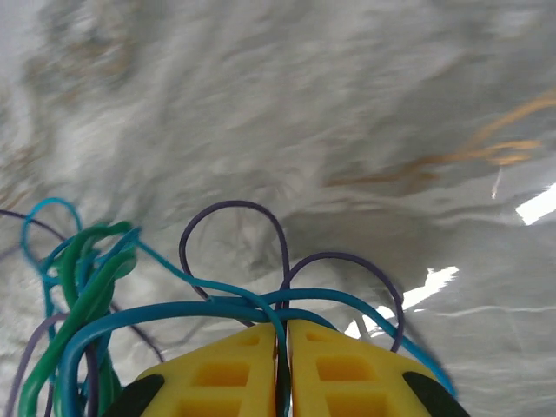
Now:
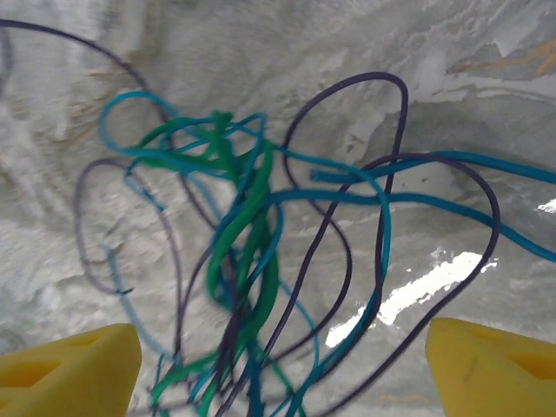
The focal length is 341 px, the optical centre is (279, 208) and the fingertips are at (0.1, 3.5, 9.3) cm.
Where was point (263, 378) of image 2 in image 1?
out of view
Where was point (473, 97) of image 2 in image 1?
[351, 209]
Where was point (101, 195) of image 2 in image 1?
[19, 279]
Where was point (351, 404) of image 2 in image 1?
out of view
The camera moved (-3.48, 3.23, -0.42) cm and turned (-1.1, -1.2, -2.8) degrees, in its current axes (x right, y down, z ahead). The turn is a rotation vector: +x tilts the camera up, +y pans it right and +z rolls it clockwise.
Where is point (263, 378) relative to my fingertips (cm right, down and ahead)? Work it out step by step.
Match in image 1: out of view, so can't triangulate
Depth by eye ≈ 17.7 cm
Right of the camera = (x - centre x) × depth / focal length = (263 - 279) × 17.7 / 341 = -0.8 cm
Down from the camera = (y - centre y) × depth / focal length = (378 - 208) × 17.7 / 341 = 8.8 cm
From the fingertips = (right, down, depth) - fingertips = (-0.8, 8.8, 17.7) - (0.1, 3.5, 9.3) = (-0.9, 5.3, 8.4) cm
Between the fingers? no
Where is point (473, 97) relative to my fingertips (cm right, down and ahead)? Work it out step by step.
Match in image 1: (351, 209)
Lens distortion: small
With the camera's turn undone = (351, 209) rotated by (1.1, 1.2, 2.8) degrees = (359, 206)
Disparity in x = 359 - 473 = -114 px
Pixels from centre = 359 - 279 = 80 px
Depth = (focal length × move right - pixels from centre × move ahead) / disparity = (341 × (-3.48) - 80 × (-0.42)) / (-114) = (-1186.68 - (-33.6)) / (-114) = -1153.08 / (-114) = 10.1 cm
Right of the camera = (x - centre x) × depth / focal length = (473 - 279) × 10.1 / 341 = 5.7 cm
Down from the camera = (y - centre y) × depth / focal length = (97 - 208) × 10.1 / 341 = -3.3 cm
From the fingertips = (right, down, depth) - fingertips = (5.7, -3.3, 10.1) - (0.1, 3.5, 9.3) = (5.6, -6.8, 0.8) cm
Between the fingers? no
